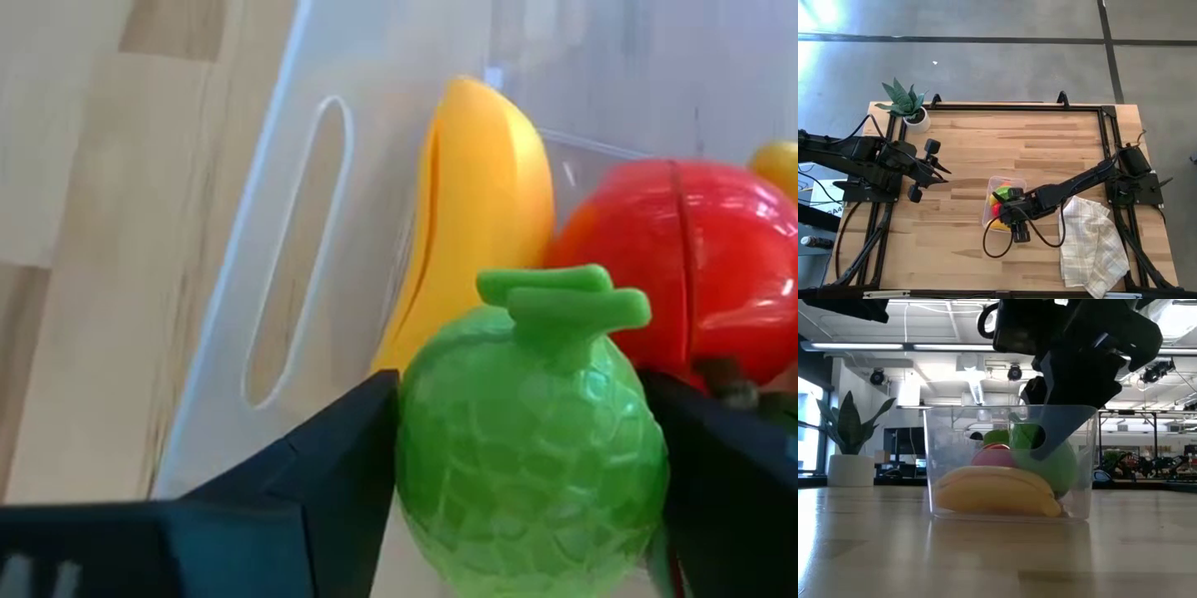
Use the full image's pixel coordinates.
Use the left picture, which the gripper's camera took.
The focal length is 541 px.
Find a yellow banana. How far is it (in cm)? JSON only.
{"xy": [472, 198], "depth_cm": 12.6}
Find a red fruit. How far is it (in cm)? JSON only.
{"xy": [697, 249], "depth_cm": 10.3}
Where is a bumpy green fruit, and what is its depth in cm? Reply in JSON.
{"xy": [533, 449], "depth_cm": 7.5}
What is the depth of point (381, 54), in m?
0.16
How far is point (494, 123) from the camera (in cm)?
12.9
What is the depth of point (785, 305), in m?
0.10
